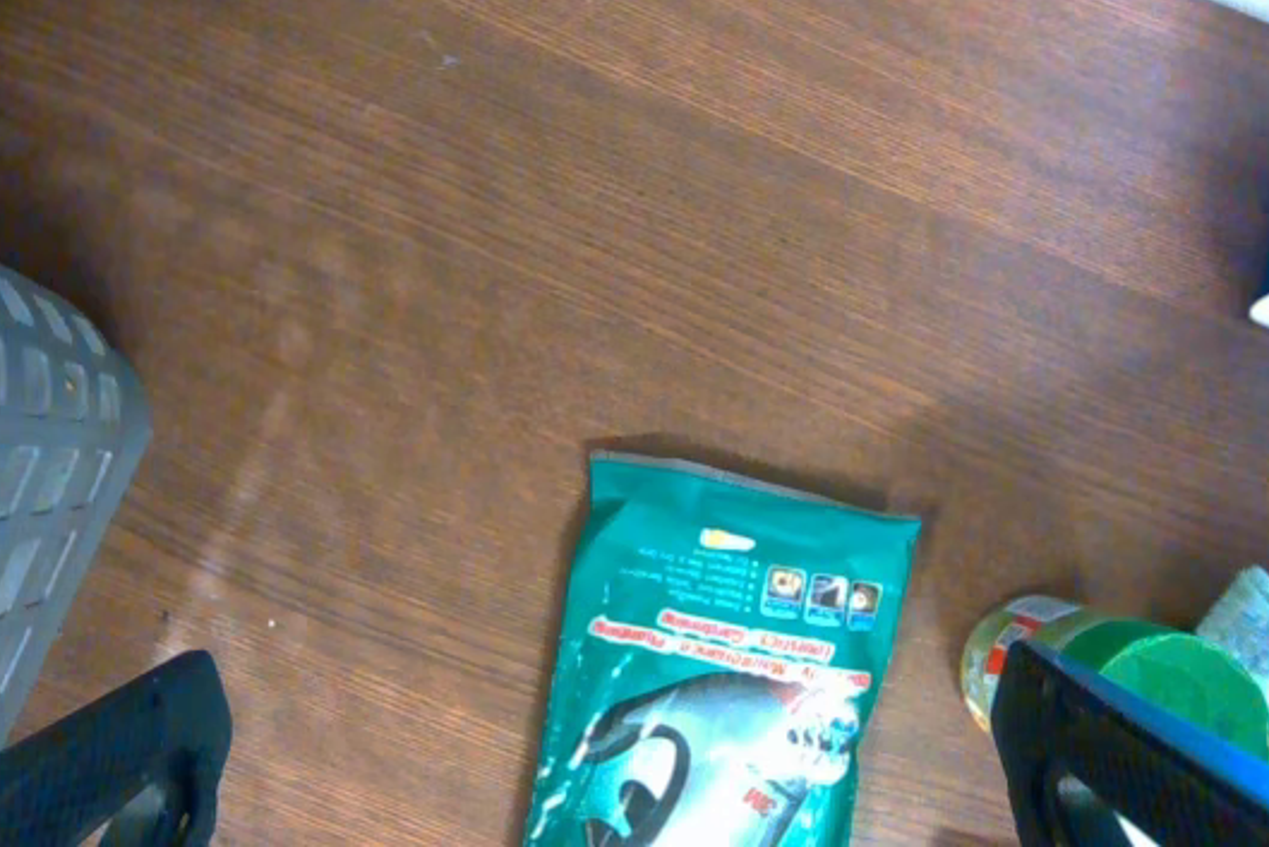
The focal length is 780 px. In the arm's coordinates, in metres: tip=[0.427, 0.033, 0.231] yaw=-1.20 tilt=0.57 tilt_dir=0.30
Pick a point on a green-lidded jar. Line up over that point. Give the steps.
Green-lidded jar: at (1155, 658)
Going straight down, the gripper lands at: (586, 558)
Error right in the image ≈ 0.189 m
Error up in the image ≈ -0.027 m
Image right, in the arm's axes = (cos(yaw), sin(yaw)) = (cos(-1.20), sin(-1.20)) = (0.362, -0.932)
Image up, in the arm's axes = (-sin(yaw), cos(yaw)) = (0.932, 0.362)
Move = error right * image right + error up * image up = 0.189 * (0.362, -0.932) + (-0.027) * (0.932, 0.362) = (0.043, -0.186) m
Goal = tip + move = (0.427, 0.033) + (0.043, -0.186) = (0.470, -0.153) m
Length of the move = sqrt(0.043^2 + (-0.186)^2) = 0.191 m
Lined up before moving (within 0.02 m)? 0.191 >= 0.02, so no
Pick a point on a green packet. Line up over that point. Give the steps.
Green packet: at (740, 574)
Going straight down, the gripper lands at: (586, 558)
Error right in the image ≈ 0.062 m
Error up in the image ≈ -0.005 m
Image right, in the arm's axes = (cos(yaw), sin(yaw)) = (cos(-1.20), sin(-1.20)) = (0.362, -0.932)
Image up, in the arm's axes = (-sin(yaw), cos(yaw)) = (0.932, 0.362)
Move = error right * image right + error up * image up = 0.062 * (0.362, -0.932) + (-0.005) * (0.932, 0.362) = (0.018, -0.060) m
Goal = tip + move = (0.427, 0.033) + (0.018, -0.060) = (0.445, -0.027) m
Length of the move = sqrt(0.018^2 + (-0.060)^2) = 0.063 m
Lined up before moving (within 0.02 m)? 0.063 >= 0.02, so no
